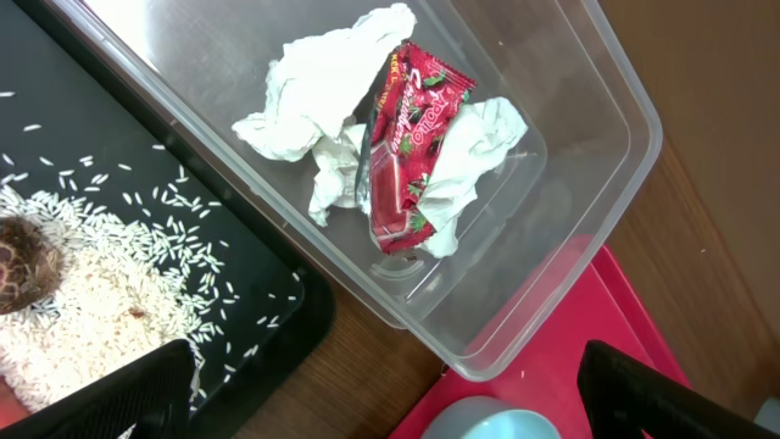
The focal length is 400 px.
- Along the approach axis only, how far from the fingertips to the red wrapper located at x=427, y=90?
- 0.18m ahead.
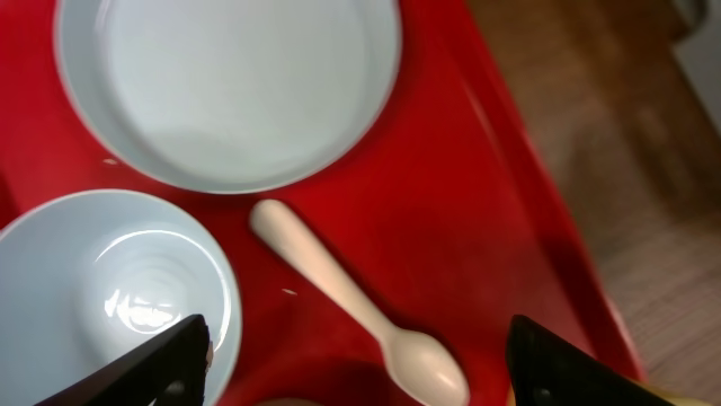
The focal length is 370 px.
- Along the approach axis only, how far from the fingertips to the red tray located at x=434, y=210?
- 0.13m ahead.
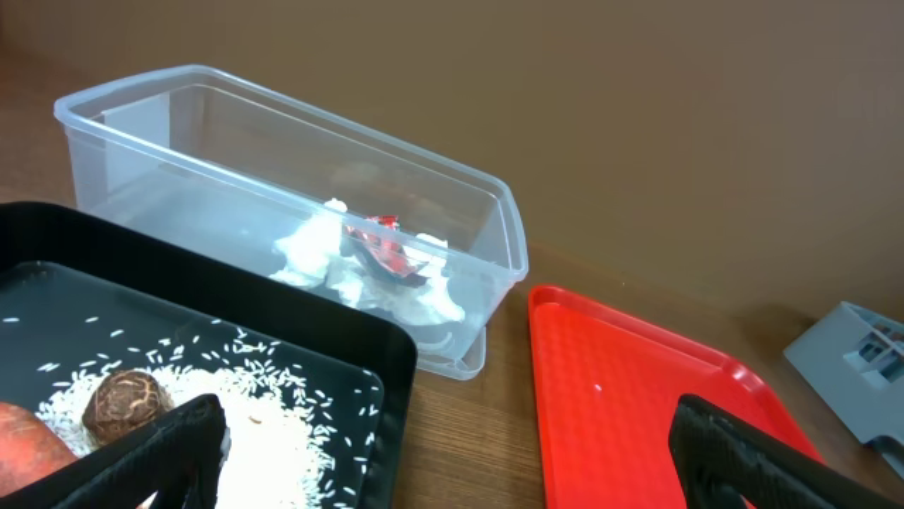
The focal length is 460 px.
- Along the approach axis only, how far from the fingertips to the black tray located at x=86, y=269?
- 0.20m ahead.
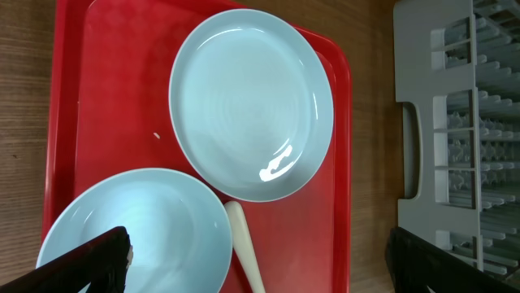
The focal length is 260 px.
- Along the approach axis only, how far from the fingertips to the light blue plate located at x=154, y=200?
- 0.11m ahead.
